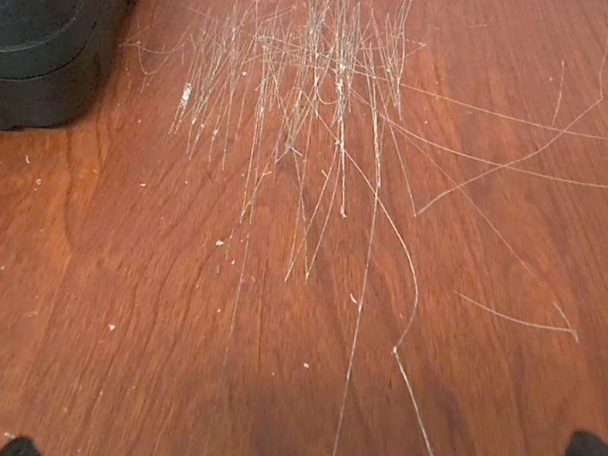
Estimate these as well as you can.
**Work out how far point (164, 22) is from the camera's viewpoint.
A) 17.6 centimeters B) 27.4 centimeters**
B

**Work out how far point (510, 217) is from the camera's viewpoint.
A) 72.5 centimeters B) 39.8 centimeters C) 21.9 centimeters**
C

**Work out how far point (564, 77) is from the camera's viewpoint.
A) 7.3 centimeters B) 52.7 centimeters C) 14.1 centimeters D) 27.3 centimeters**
D

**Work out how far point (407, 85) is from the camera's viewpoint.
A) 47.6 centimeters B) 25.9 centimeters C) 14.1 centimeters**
B

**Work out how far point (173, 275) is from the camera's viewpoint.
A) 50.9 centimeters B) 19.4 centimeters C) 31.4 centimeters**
B

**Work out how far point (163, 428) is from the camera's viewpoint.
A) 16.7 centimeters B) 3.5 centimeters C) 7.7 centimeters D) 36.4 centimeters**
A

